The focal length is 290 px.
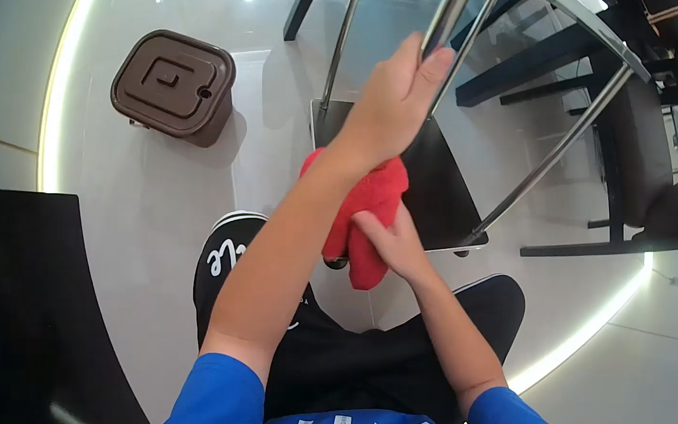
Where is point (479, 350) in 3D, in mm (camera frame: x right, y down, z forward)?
(190, 199, 344)

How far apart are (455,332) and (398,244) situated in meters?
0.152

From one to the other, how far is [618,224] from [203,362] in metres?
0.894

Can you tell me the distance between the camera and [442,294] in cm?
35.0

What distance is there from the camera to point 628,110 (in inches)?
17.45

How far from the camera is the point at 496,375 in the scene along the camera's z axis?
13.39 inches

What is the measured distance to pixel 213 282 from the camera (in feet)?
1.081

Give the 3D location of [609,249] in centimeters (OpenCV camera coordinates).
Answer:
(73.8, 11.4, 54.6)

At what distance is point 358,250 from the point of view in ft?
1.226

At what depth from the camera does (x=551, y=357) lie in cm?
93.3

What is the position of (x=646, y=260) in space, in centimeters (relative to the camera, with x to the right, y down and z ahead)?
(271.3, 48.5, 149.0)

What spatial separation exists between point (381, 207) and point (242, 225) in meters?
0.174

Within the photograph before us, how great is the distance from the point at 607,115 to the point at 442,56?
2.299ft

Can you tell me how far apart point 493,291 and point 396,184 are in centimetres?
33.4

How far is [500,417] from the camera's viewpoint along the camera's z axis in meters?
0.235

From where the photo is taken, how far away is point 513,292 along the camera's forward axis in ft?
1.571

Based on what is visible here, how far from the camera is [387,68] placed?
212 millimetres
